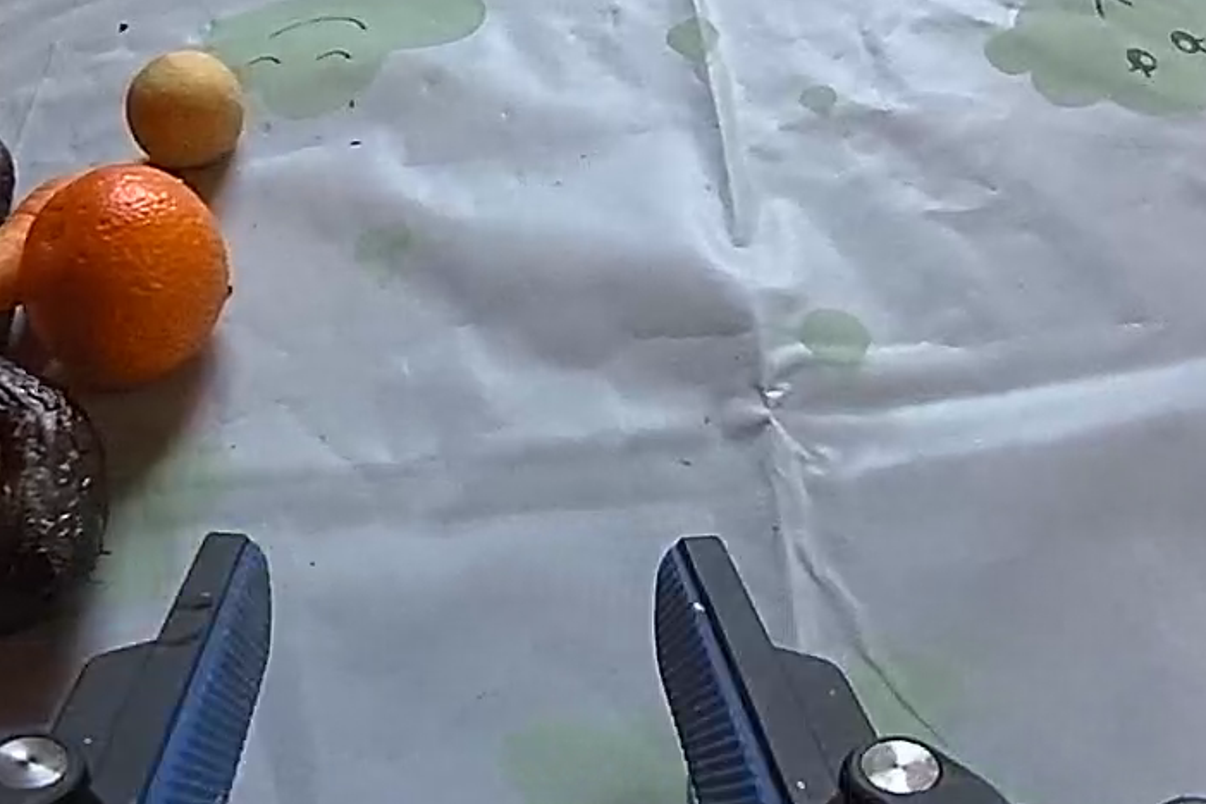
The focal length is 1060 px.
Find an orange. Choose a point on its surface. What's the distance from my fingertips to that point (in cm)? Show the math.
Where the fingertips would meet: pixel (468, 573), depth ≈ 12.9 cm
Orange: pixel (126, 257), depth ≈ 17.2 cm
Ahead = object depth - fingertip depth = 17.2 - 12.9 = 4.3 cm
Right of the fingertips ≈ -5.7 cm
Down from the fingertips ≈ -4.0 cm
Straight-line distance = √(ahead² + right² + down²) = √(4.3² + (-5.7)² + (-4.0)²) = 8.2 cm
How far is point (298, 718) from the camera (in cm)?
14.5
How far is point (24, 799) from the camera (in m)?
0.071
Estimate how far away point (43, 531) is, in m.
0.152
